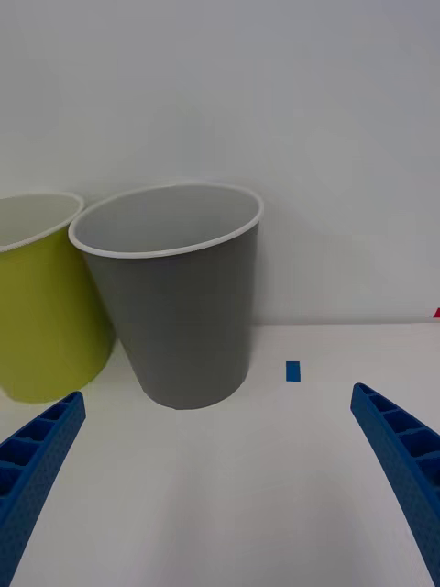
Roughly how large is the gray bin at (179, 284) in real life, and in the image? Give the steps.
True span ≈ 27.3 cm
Opposite edges: (149, 396), (169, 186)
Span in pixels = √((169 − 149)² + (396 − 186)²) = 211 px
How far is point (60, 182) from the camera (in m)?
0.489
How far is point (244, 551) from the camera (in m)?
0.315
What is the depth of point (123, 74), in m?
0.404
